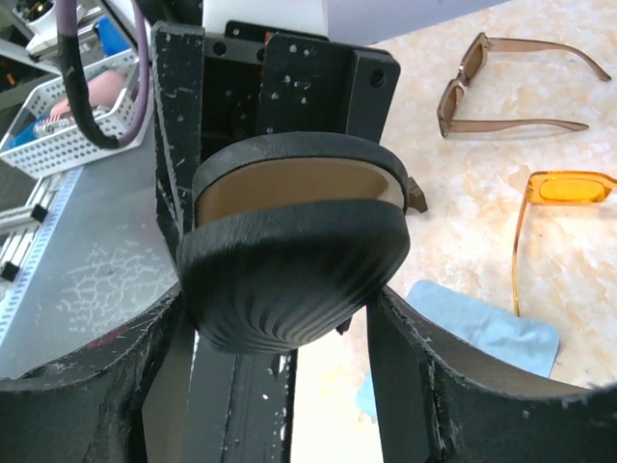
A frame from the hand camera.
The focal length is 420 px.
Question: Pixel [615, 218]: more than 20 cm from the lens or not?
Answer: yes

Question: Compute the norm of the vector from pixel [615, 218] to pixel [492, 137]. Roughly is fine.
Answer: ~16 cm

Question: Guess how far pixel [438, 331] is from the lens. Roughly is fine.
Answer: ~10 cm

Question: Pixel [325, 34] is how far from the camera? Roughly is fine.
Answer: ~20 cm

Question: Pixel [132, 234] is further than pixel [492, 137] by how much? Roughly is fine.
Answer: ~14 cm

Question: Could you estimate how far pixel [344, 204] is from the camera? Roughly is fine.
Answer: ~10 cm

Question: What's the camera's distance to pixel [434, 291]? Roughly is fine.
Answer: ~41 cm

